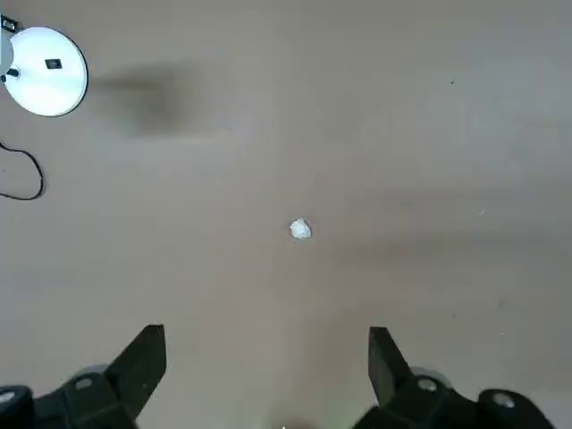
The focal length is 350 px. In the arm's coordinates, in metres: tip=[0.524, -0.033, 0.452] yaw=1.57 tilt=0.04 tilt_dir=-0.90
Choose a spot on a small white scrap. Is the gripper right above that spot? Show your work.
Small white scrap: pixel (300, 230)
Where the gripper would land: (294, 210)
Gap right in the image ≈ 0.011 m
Gap up in the image ≈ -0.034 m
Image right, in the arm's axes = (cos(yaw), sin(yaw)) = (cos(1.57), sin(1.57)) = (0.001, 1.000)
Image up, in the arm's axes = (-sin(yaw), cos(yaw)) = (-1.000, 0.001)
Move = gap right × image right + gap up × image up = 0.011 × (0.001, 1.000) + (-0.034) × (-1.000, 0.001) = (0.034, 0.011) m
New position = tip + move = (0.524, -0.033) + (0.034, 0.011) = (0.558, -0.022) m
Length of the move = √(0.034² + 0.011²) = 0.036 m
Lined up (within 0.02 m)? 0.036 ≥ 0.02, so no
